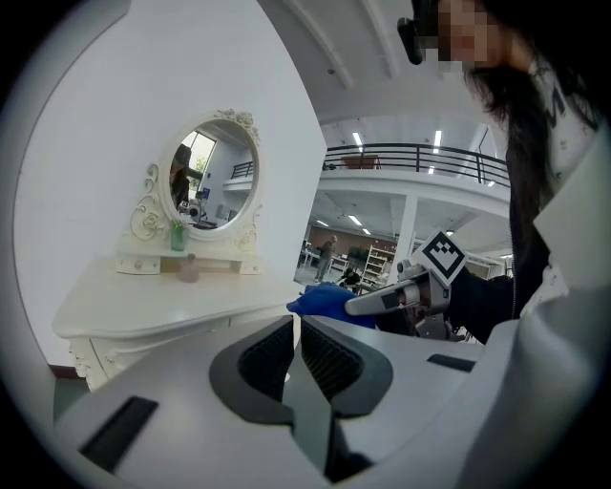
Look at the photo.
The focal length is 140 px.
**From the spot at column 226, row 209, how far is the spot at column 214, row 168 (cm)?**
22.8 centimeters or so.

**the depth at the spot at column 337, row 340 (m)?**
The camera is 0.069 meters from the spot at column 337, row 340.

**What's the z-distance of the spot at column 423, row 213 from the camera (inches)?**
Approximately 109.0 inches.

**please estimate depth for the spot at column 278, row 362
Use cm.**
The camera is 7.9 centimeters from the spot at column 278, row 362.

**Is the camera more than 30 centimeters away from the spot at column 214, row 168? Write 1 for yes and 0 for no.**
1

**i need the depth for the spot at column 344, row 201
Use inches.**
Around 162.2 inches.

